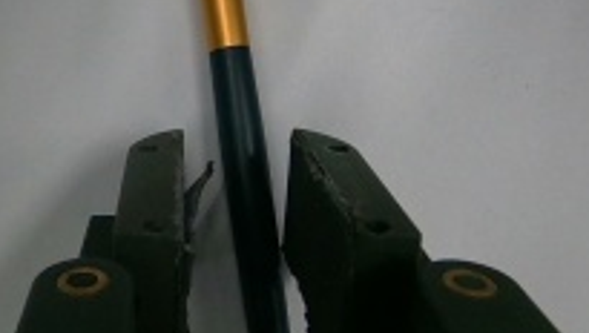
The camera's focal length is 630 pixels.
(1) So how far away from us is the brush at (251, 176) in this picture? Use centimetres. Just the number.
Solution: 10.1
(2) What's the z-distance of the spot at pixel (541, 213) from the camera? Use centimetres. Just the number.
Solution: 12.8
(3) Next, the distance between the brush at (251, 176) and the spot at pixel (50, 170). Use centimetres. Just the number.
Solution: 3.6
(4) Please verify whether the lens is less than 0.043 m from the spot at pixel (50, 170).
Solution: Nope.
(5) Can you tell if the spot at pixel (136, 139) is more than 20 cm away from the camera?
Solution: Nope.
